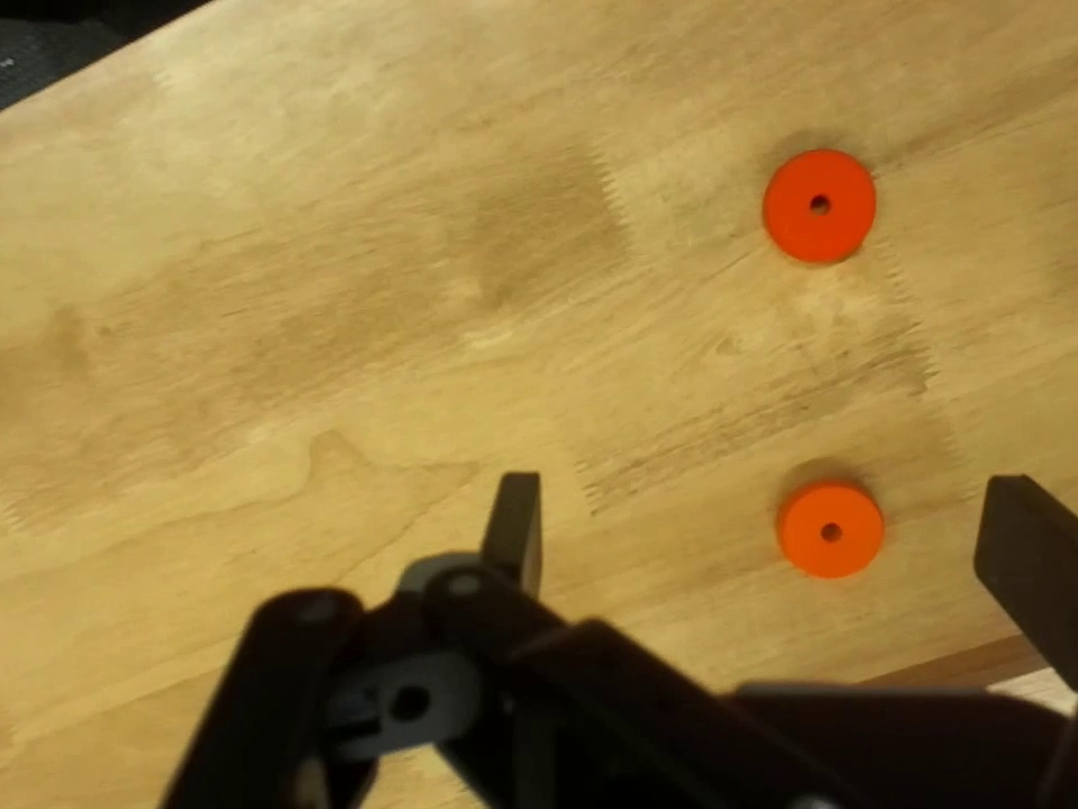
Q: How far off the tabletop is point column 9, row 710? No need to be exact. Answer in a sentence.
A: Its height is 0 millimetres.
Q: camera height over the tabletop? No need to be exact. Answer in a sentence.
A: It's 296 millimetres up.
